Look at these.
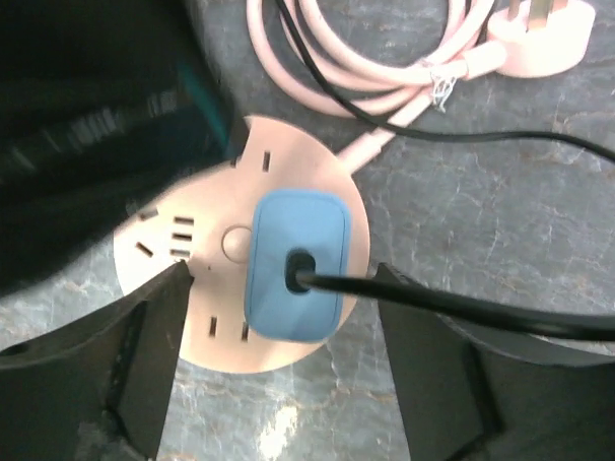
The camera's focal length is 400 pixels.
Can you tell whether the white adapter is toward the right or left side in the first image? right
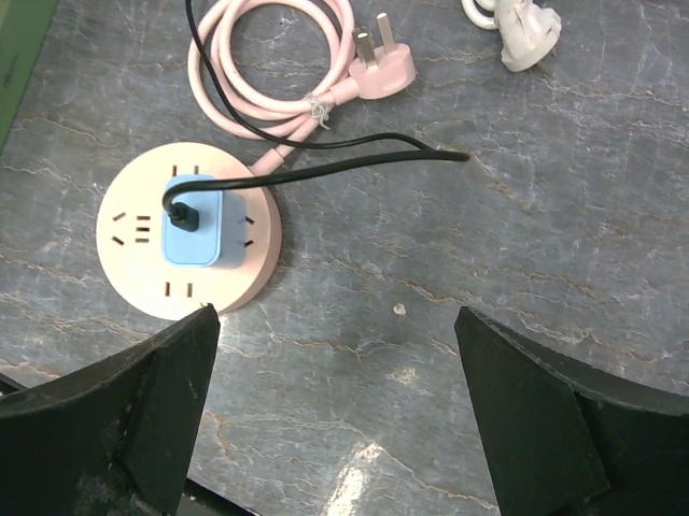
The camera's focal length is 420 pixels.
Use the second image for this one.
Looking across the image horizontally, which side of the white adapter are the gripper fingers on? left
